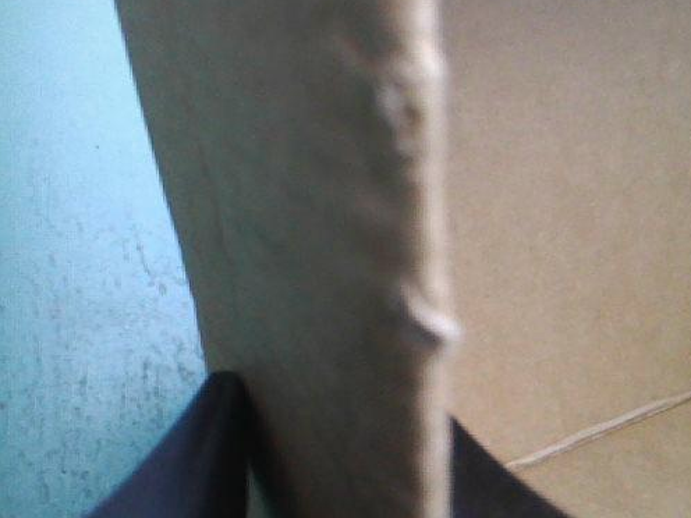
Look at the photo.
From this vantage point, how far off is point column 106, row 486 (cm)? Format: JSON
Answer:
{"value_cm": 34.5}
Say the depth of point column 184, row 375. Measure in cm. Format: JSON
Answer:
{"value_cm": 37.9}
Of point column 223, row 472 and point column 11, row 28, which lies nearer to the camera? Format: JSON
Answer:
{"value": "point column 223, row 472"}
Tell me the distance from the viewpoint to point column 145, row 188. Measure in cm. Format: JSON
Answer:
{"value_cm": 41.7}
